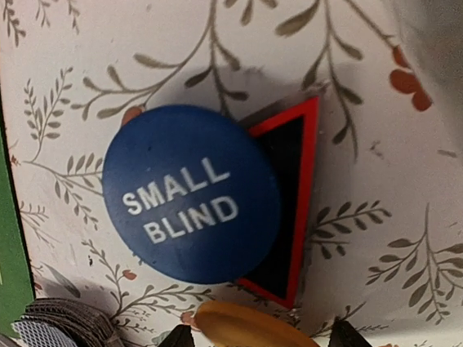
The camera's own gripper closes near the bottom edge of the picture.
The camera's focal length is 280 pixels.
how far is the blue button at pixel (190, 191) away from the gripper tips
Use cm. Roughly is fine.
Approximately 6 cm.
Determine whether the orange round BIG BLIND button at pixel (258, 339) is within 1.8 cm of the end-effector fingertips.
Yep.
